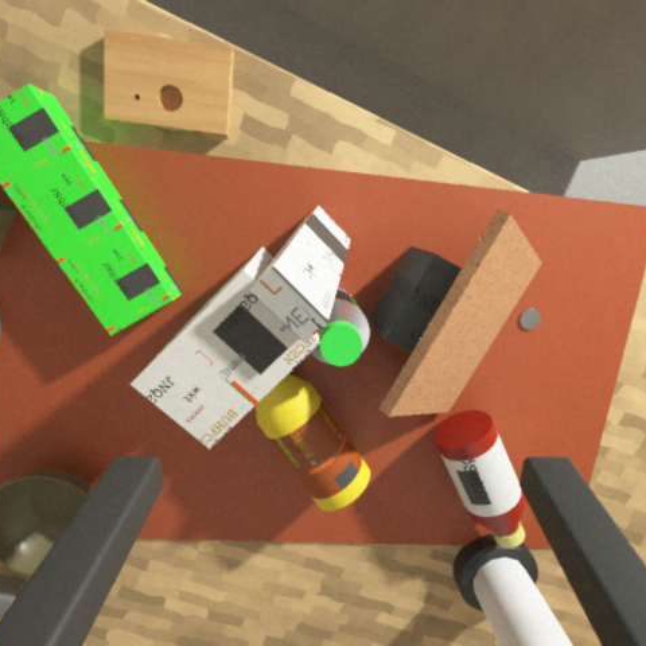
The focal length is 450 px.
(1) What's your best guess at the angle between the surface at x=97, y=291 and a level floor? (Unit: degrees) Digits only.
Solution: 0
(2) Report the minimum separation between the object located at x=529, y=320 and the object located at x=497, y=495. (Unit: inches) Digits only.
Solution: 3.6
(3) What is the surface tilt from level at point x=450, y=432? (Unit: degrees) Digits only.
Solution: 90
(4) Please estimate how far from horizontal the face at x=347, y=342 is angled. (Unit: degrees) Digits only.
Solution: 0
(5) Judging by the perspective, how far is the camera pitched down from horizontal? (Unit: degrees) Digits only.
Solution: 76
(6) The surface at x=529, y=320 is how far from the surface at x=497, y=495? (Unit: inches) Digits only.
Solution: 6.6
